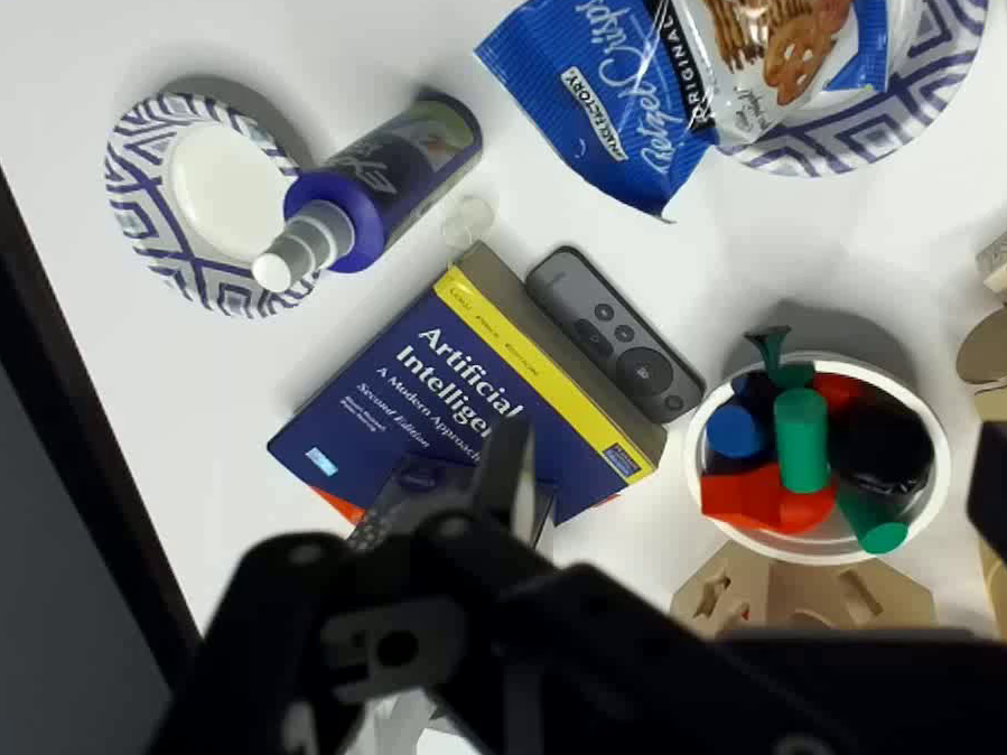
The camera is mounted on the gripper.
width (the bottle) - 4.6 centimetres.
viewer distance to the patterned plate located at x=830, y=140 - 41.4 centimetres.
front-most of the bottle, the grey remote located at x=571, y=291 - The bottle.
